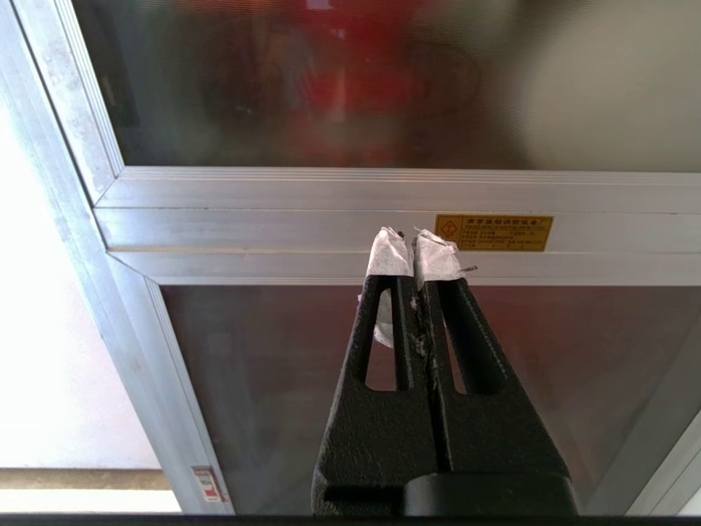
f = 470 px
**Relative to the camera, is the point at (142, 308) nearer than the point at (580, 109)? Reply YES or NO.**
NO

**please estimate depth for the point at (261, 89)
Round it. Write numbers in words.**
Thirty-one centimetres

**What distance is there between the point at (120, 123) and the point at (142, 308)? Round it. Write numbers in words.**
Sixteen centimetres

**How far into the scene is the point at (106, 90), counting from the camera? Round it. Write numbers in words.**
Thirty-one centimetres

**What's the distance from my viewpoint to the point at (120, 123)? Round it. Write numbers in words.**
Thirty-three centimetres

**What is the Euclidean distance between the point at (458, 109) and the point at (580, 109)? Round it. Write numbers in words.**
Eight centimetres

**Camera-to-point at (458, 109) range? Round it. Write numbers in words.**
Thirty-two centimetres

